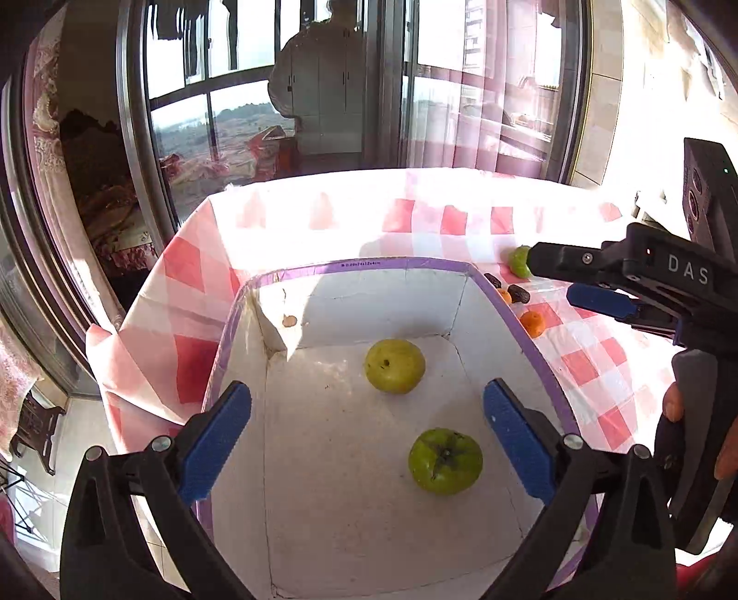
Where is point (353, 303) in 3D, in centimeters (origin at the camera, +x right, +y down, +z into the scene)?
(-1.8, -0.1, 35.2)

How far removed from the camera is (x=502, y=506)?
0.721 feet

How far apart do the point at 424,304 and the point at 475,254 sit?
0.219 m

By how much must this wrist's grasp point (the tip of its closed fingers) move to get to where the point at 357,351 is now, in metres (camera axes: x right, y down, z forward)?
(-0.013, 0.028, 0.240)

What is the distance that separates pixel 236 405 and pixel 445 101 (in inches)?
30.96

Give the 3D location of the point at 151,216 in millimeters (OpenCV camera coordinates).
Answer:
(-517, -209, 514)

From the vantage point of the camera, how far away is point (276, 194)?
36.9cm

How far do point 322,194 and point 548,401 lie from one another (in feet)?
1.250

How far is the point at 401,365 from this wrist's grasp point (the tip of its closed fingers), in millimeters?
177

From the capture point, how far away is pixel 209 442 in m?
0.072

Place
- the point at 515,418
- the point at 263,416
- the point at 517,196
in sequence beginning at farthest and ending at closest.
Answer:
1. the point at 517,196
2. the point at 263,416
3. the point at 515,418

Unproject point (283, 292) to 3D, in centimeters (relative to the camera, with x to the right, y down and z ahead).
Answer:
(-9.6, -1.3, 31.5)

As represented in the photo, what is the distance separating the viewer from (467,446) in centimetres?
22.7

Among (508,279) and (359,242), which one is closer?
(359,242)

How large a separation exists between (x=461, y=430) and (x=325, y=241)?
0.320 meters

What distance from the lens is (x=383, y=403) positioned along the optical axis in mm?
318

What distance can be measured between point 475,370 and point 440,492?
152 millimetres

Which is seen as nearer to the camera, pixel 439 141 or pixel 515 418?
pixel 515 418

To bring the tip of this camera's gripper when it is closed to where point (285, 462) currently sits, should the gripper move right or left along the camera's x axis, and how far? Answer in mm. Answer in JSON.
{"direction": "left", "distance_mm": 86}

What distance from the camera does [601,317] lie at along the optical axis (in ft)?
1.424

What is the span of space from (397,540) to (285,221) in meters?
0.416

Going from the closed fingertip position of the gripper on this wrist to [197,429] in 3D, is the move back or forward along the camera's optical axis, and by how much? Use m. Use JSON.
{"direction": "back", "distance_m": 0.059}

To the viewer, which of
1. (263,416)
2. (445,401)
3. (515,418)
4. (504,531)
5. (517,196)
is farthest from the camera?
(517,196)

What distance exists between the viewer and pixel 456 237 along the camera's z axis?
502 millimetres

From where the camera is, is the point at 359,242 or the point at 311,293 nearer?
the point at 311,293

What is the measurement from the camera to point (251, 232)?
36.8 centimetres

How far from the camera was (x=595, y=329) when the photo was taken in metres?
0.410
